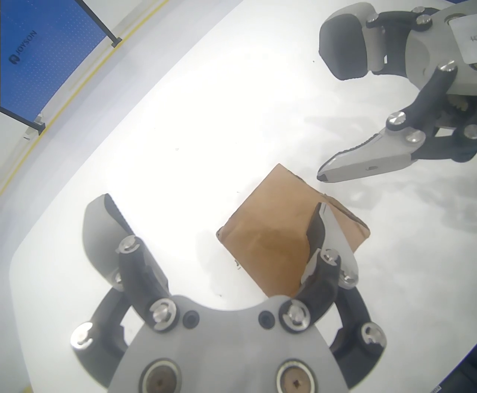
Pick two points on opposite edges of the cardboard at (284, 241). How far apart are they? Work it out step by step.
Physical span ≈ 8.0 cm
Edges: (252, 278), (327, 195)
Apparent span = √((327 − 252)² + (278 − 195)²) = 112 px
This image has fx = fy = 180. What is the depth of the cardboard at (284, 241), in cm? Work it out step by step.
Depth = focal length × physical span / apparent span = 180 × 8.0 / 112 = 12.9 cm
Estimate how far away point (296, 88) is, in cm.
25.6
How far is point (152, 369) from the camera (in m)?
0.046
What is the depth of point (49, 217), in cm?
38.0
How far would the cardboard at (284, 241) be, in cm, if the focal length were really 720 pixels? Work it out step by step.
Depth = focal length × physical span / apparent span = 720 × 8.0 / 112 = 51.4 cm
